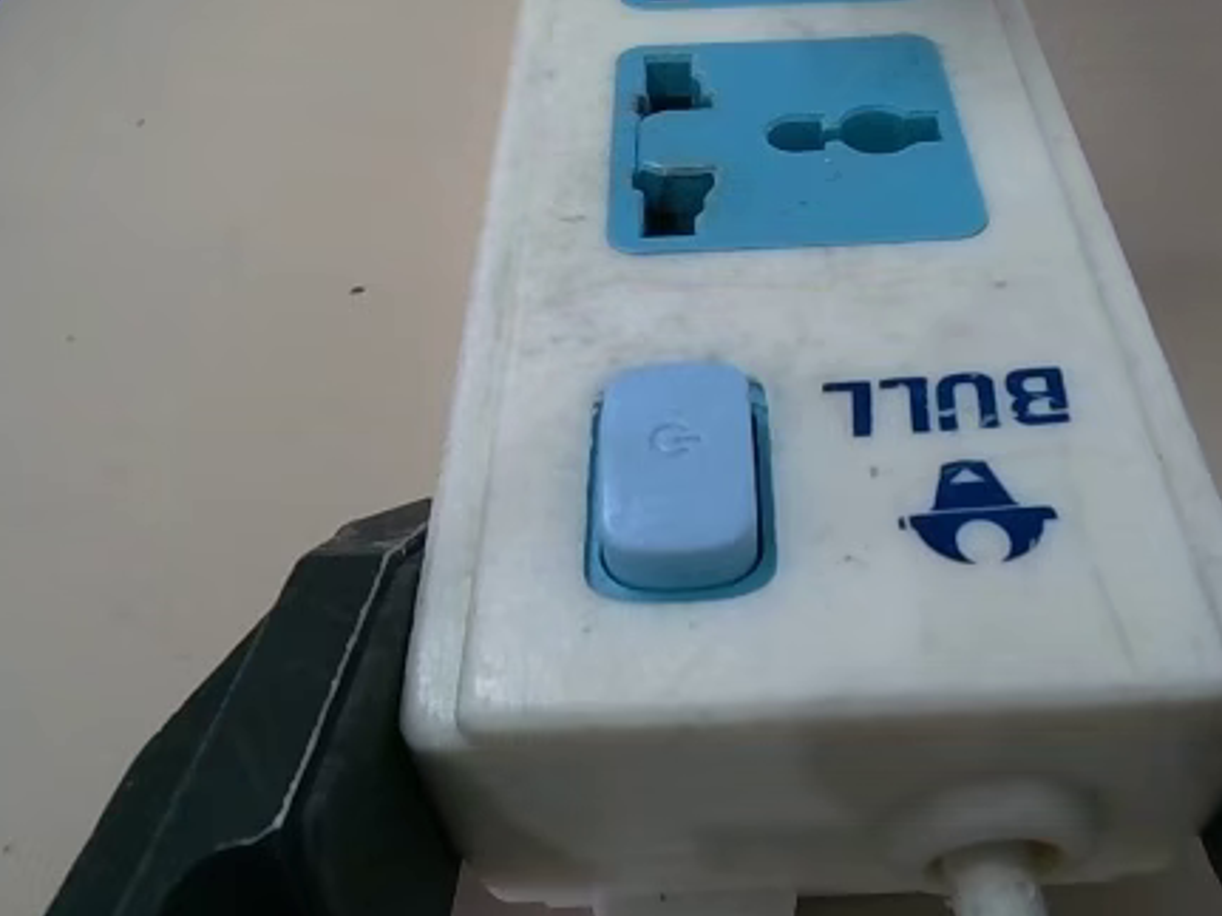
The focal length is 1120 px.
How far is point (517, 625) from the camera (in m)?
0.069
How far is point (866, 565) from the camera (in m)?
0.071
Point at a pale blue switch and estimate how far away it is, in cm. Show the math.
Pixel: (673, 483)
Opposite edges: (591, 479), (766, 479)
Size in the image = 766 − 591 = 175 px
Physical size ≈ 1.1 cm
Depth = focal length × physical size / size in the image = 1120 × 1.1 / 175 = 7.0 cm
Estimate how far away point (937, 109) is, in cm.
10.3
